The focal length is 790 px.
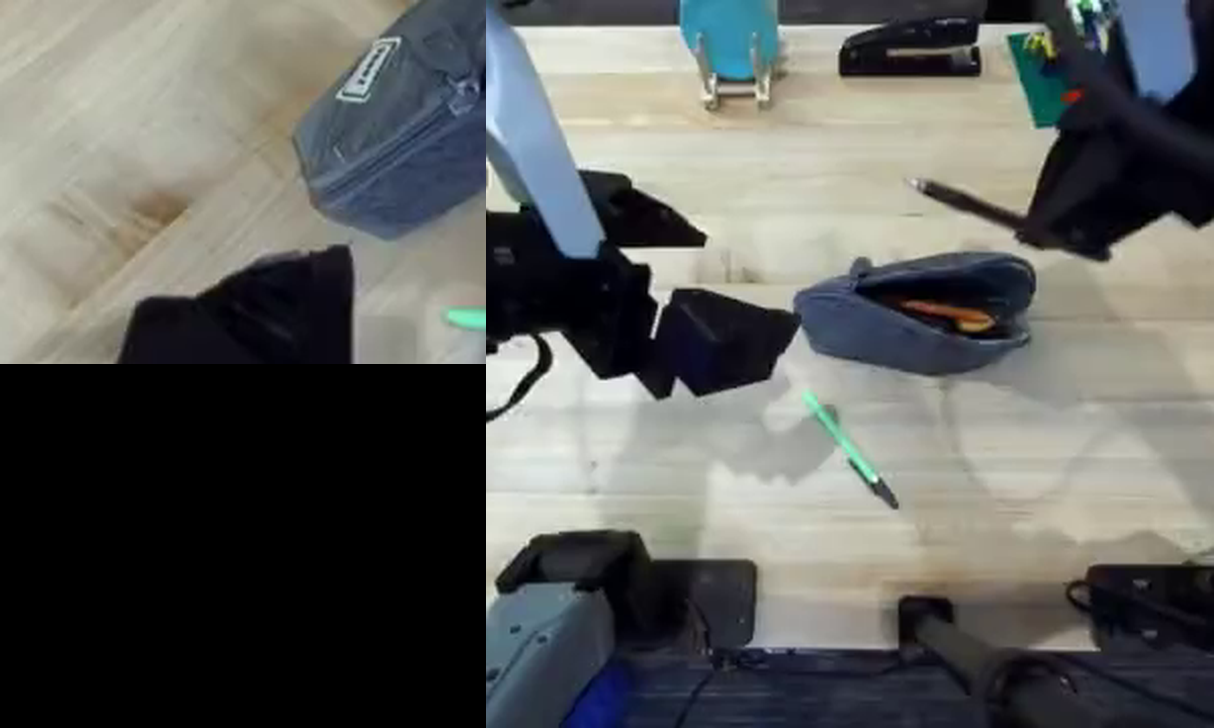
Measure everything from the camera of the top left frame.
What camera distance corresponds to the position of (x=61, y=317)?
38.2 centimetres

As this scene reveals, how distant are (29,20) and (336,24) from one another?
0.155 m

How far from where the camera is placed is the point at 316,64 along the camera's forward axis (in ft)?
1.366

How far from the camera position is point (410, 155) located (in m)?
0.330

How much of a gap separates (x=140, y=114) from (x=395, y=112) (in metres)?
0.139

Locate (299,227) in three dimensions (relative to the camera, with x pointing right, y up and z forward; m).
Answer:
(0.029, -0.023, 0.394)

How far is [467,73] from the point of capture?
0.312m

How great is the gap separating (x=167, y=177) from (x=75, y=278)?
0.210 ft

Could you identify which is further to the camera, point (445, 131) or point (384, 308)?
point (384, 308)

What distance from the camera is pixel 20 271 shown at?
0.387m

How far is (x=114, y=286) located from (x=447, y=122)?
0.574 ft

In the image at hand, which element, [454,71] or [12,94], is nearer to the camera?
[454,71]

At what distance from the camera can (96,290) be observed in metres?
0.385

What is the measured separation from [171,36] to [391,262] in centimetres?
16.1

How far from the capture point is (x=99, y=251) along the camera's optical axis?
1.278 ft

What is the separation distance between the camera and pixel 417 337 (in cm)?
38.3

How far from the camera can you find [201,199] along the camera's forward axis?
0.397 m

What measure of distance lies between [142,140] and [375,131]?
0.127 m

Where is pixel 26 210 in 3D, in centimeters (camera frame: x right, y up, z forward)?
(-10.0, -1.4, 39.4)

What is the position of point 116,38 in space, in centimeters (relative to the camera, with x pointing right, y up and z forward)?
(-6.2, 7.2, 41.6)

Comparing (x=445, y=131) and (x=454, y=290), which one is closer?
(x=445, y=131)
